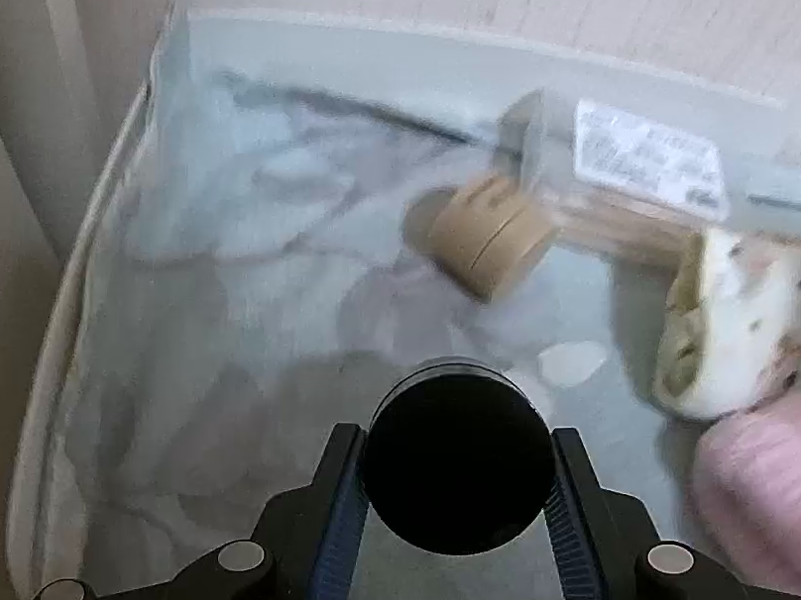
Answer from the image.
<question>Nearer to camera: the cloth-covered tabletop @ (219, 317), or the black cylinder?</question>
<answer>The black cylinder</answer>
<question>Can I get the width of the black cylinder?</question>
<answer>Around 1.4 in</answer>
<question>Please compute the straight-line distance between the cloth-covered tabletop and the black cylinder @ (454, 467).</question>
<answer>Around 4.8 in</answer>
